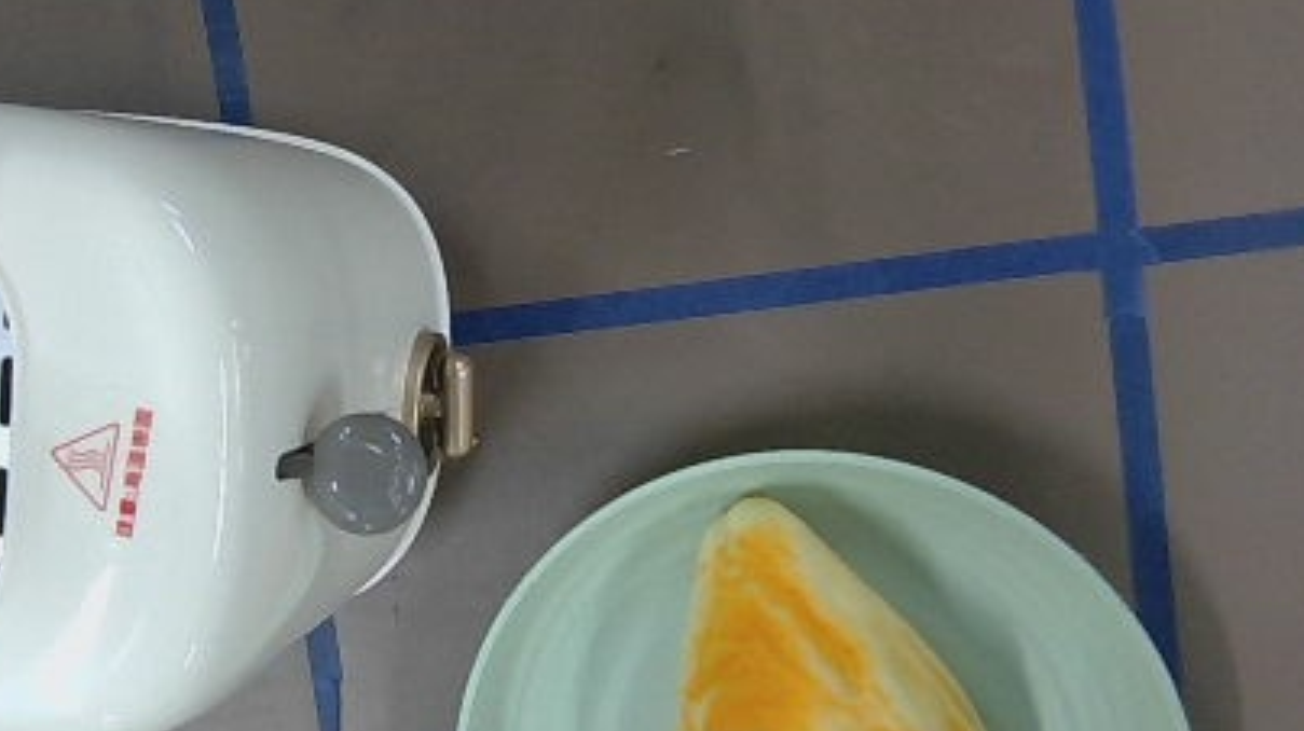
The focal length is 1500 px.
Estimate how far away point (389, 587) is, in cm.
44.8
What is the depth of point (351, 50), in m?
0.430
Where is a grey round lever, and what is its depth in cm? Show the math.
Position in the image: (364, 467)
Opposite edges: (322, 432), (407, 516)
Size in the image = √((407 - 322)² + (516 - 432)²) = 120 px
True size ≈ 2.3 cm
Depth = focal length · true size / size in the image = 1500 · 2.3 / 120 = 28.7 cm
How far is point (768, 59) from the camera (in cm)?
40.7
